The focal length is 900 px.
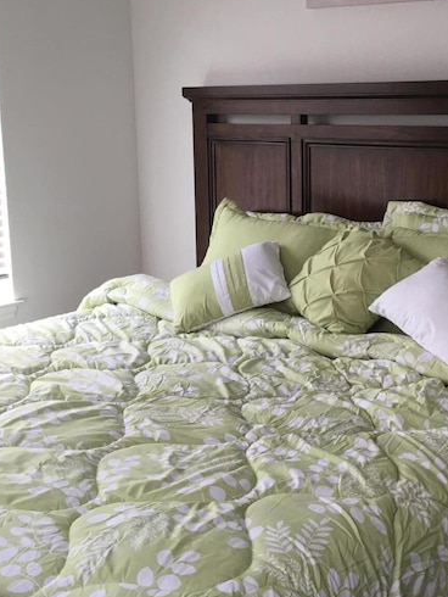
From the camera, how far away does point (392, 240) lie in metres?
2.94

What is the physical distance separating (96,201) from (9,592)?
2.84m

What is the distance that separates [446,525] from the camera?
183cm

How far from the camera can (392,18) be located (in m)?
3.20

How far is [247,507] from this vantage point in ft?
5.90

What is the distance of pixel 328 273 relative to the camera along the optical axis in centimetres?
290

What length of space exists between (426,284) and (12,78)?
83.1 inches

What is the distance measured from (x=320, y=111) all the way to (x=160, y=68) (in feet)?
3.51

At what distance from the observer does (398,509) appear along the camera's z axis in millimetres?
1798

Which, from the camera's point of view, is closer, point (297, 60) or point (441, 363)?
point (441, 363)

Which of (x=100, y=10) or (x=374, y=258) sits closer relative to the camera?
(x=374, y=258)

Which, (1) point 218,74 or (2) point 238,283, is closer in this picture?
(2) point 238,283

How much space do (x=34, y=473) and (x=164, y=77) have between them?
258cm

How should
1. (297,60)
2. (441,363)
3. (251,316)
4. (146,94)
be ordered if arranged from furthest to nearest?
(146,94)
(297,60)
(251,316)
(441,363)

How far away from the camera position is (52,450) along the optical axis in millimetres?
2106

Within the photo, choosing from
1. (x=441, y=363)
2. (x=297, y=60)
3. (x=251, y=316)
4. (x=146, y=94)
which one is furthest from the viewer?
(x=146, y=94)

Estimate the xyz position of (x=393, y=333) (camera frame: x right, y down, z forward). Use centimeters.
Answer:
(52, 11, 276)

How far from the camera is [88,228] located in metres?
4.22

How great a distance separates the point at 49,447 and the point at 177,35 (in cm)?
245

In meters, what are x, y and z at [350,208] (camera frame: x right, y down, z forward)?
(0.48, -0.34, 3.37)

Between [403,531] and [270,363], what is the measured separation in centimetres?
98

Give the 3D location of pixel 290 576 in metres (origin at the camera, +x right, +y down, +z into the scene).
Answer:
(0.12, 0.48, 1.57)

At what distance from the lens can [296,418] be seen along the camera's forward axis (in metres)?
2.23
